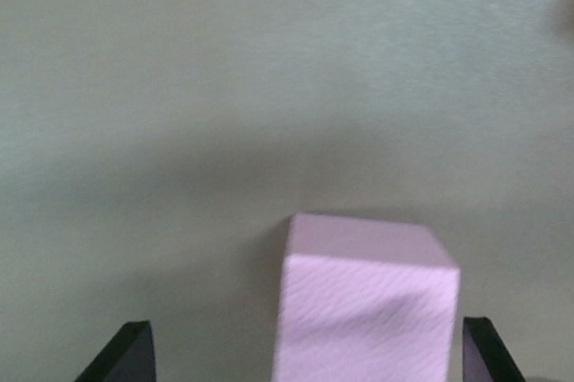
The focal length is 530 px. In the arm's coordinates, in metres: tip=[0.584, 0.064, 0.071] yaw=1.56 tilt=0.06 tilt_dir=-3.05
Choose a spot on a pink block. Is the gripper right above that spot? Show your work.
Pink block: pixel (369, 302)
Spot straight below the gripper: (311, 306)
Error right in the picture ≈ 0.020 m
Error up in the picture ≈ 0.001 m
Picture right, in the arm's axes = (cos(yaw), sin(yaw)) = (cos(1.56), sin(1.56)) = (0.011, 1.000)
Picture up, in the arm's axes = (-sin(yaw), cos(yaw)) = (-1.000, 0.011)
Move = error right * picture right + error up * picture up = 0.020 * (0.011, 1.000) + 0.001 * (-1.000, 0.011) = (-0.001, 0.020) m
New position = tip + move = (0.584, 0.064) + (-0.001, 0.020) = (0.583, 0.084) m
Length of the move = sqrt((-0.001)^2 + 0.020^2) = 0.02002 m
Lined up (within 0.02 m)? 0.02002 >= 0.02, so no
